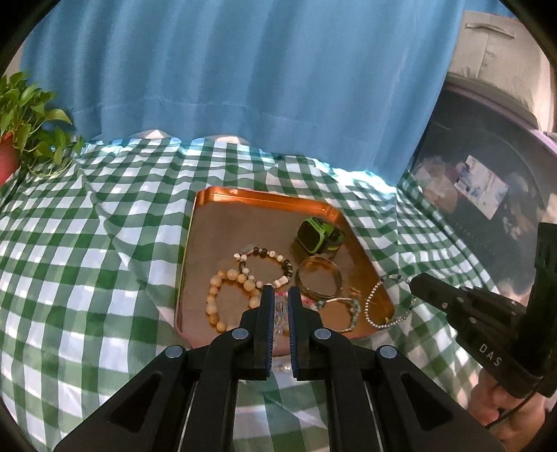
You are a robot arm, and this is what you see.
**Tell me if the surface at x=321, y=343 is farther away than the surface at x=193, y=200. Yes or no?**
no

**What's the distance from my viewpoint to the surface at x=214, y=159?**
about 44.4 centimeters

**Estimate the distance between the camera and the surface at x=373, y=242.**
about 36.5 centimeters

